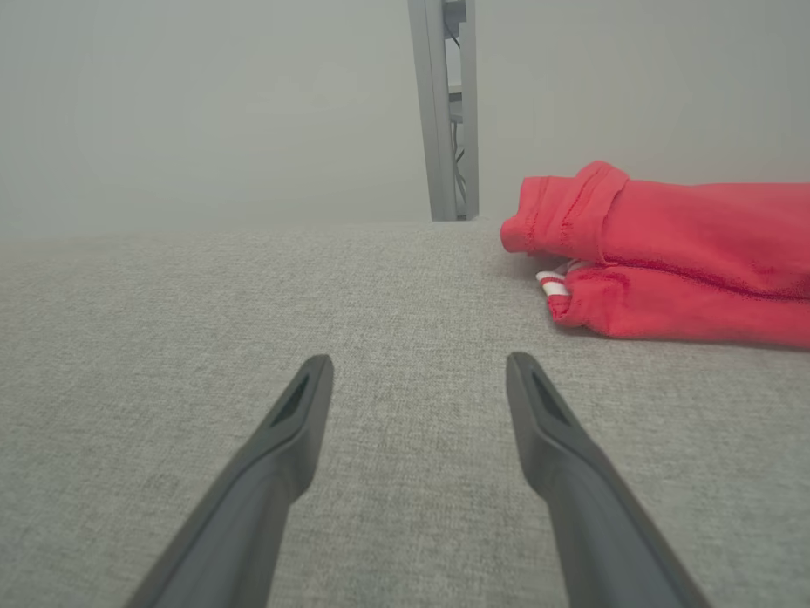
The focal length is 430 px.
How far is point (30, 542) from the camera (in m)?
0.118
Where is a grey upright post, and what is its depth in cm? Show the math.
Position in the image: (441, 103)
Opposite edges: (420, 101), (476, 99)
Span in the image = √((476 − 420)² + (101 − 99)²) = 56 px
Physical span ≈ 6.7 cm
Depth = focal length × physical span / span in the image = 430 × 6.7 / 56 = 51.4 cm
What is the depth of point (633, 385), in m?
0.144
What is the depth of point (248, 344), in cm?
18.3
